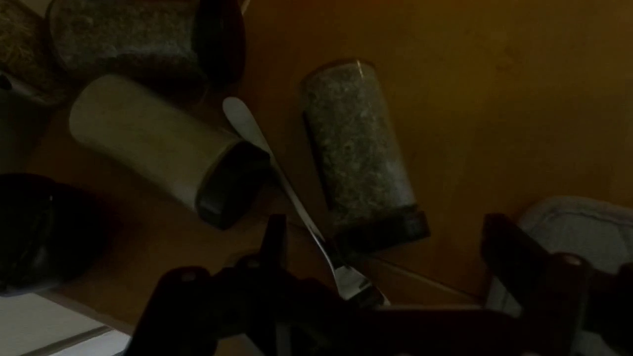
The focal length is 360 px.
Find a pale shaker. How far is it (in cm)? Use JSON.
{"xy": [153, 141], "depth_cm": 16.7}
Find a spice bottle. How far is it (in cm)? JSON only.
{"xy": [358, 143], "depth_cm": 16.5}
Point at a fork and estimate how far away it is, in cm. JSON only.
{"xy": [279, 168], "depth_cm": 19.8}
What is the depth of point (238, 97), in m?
0.210
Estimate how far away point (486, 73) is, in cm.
20.4
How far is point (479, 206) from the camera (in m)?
0.191
